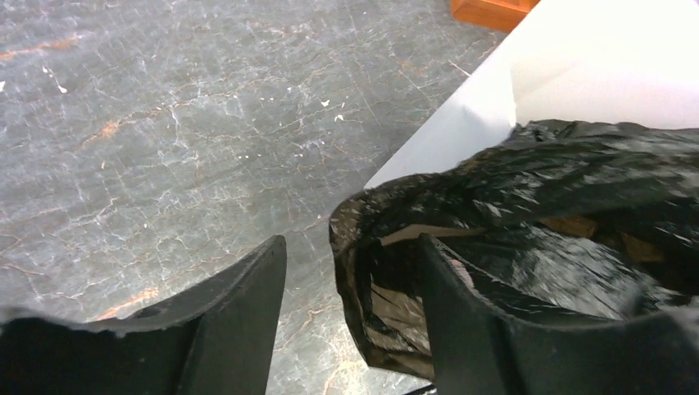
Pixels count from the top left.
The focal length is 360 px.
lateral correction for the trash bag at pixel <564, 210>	Right.
